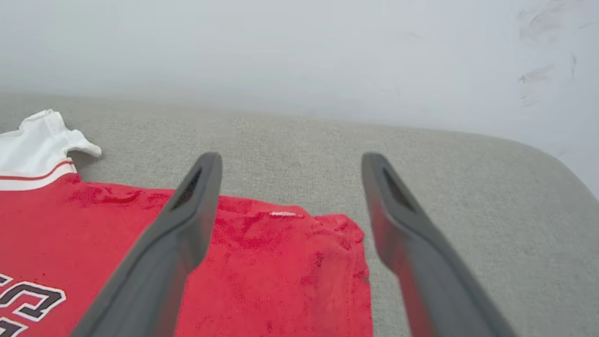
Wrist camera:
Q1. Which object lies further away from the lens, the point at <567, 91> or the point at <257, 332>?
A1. the point at <567, 91>

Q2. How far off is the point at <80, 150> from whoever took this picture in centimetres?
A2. 36cm

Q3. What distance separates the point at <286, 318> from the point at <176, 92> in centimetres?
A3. 51cm

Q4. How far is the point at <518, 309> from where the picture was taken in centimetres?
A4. 27cm

